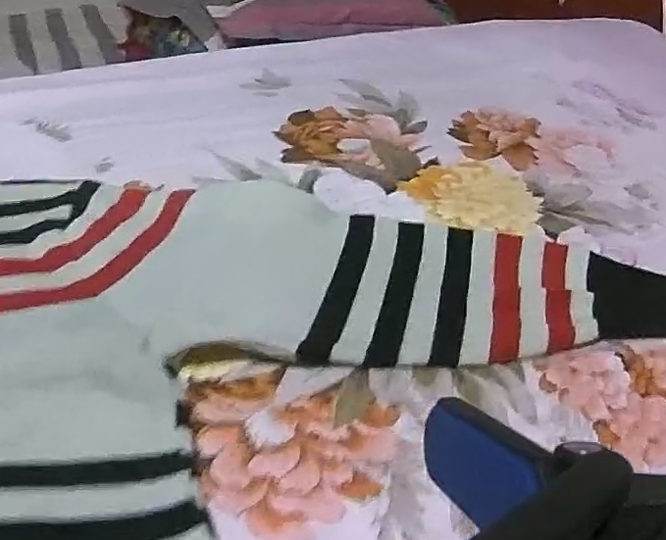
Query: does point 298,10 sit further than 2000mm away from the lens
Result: No
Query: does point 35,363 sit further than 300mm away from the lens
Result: Yes
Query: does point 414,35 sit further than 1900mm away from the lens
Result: No
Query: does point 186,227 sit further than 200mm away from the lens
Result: Yes
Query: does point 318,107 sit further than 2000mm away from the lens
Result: No
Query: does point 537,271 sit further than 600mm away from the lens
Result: No
